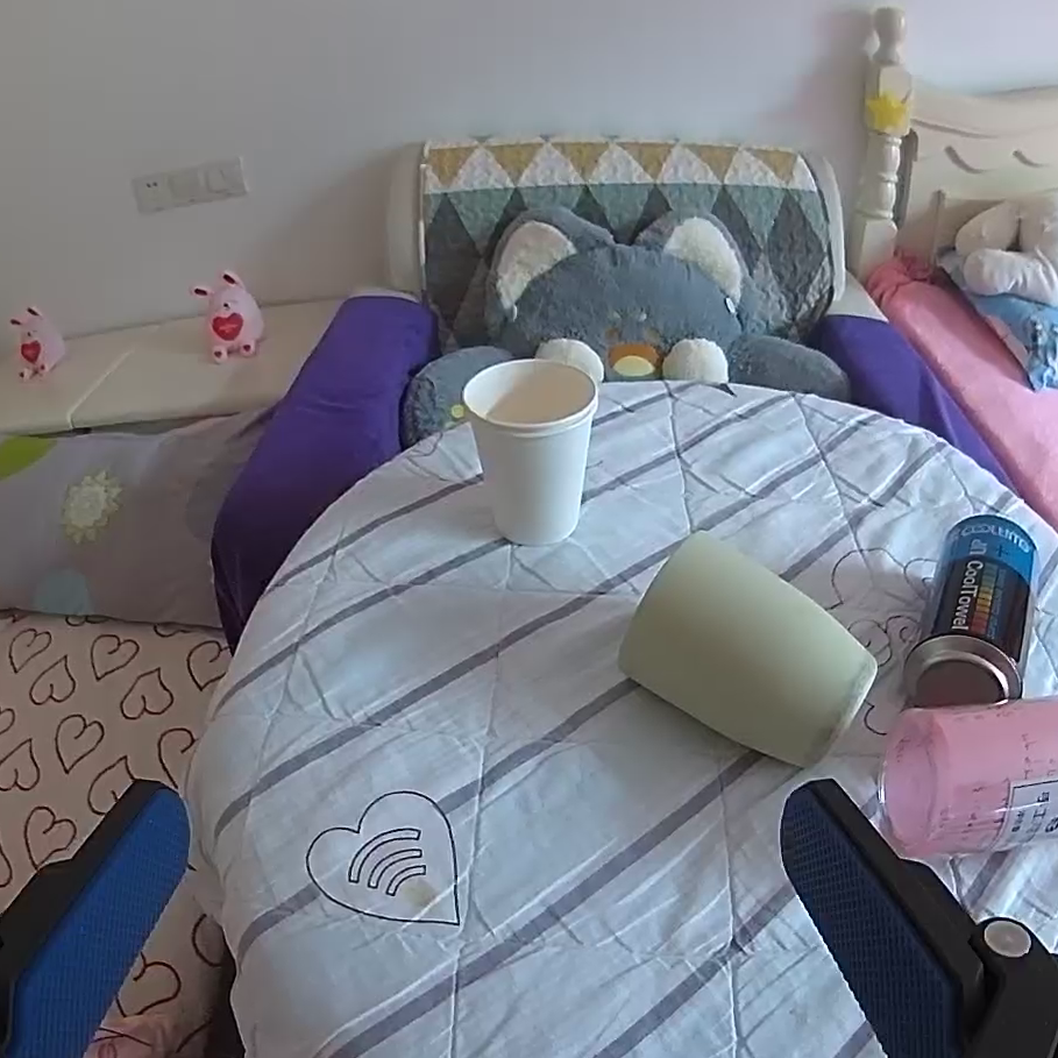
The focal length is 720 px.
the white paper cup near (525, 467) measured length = 4 inches
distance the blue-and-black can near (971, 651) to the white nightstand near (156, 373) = 53 inches
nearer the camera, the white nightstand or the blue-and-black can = the blue-and-black can
